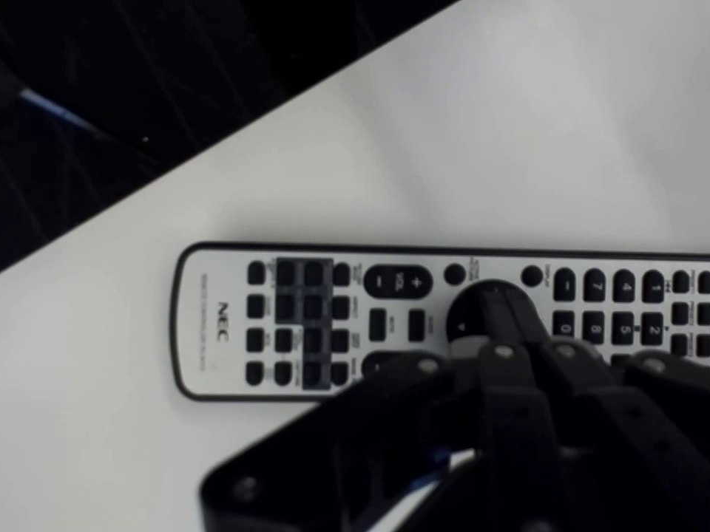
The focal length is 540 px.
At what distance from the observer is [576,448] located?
3.87 inches

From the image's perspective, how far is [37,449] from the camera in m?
0.199

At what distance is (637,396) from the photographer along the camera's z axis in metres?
0.099

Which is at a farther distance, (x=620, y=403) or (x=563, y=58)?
(x=563, y=58)

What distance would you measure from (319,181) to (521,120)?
7.9 cm

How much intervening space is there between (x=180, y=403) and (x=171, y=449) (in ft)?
0.054

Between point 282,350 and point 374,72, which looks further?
point 374,72

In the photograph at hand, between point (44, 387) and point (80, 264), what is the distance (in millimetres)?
45

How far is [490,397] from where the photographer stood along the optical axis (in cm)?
10.0

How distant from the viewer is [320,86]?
0.200 meters

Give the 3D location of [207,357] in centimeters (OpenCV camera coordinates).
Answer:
(-4.7, 3.0, 18.1)

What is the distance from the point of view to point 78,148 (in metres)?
0.950

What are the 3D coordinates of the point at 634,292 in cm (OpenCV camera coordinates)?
(9.9, 0.9, 18.4)

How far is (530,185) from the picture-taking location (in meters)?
0.200

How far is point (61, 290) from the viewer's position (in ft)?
0.652

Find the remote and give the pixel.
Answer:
(398, 326)

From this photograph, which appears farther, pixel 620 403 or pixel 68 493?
pixel 68 493

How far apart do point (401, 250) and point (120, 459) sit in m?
0.123
